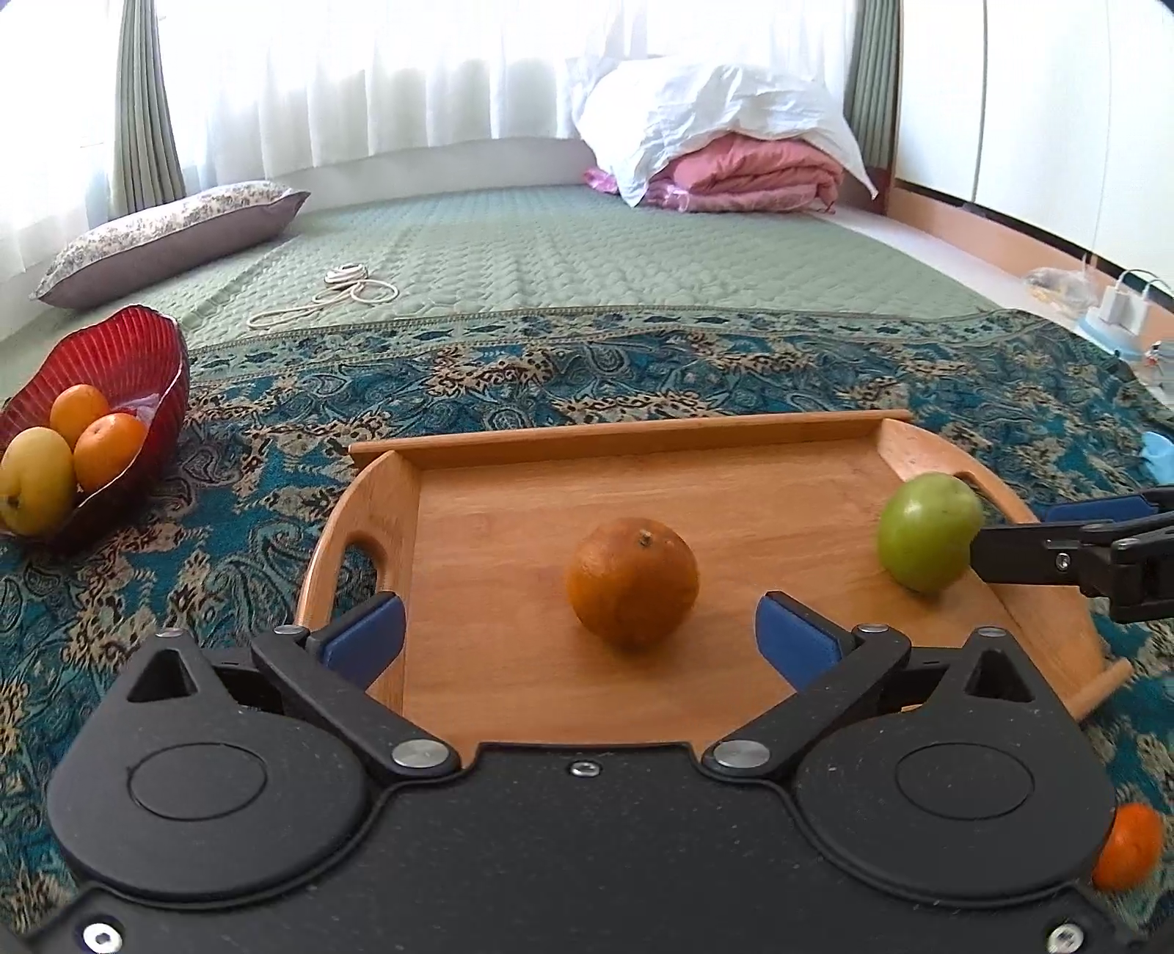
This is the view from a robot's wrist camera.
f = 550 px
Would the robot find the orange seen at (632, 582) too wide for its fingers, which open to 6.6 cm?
No

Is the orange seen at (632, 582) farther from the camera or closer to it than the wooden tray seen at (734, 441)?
Closer

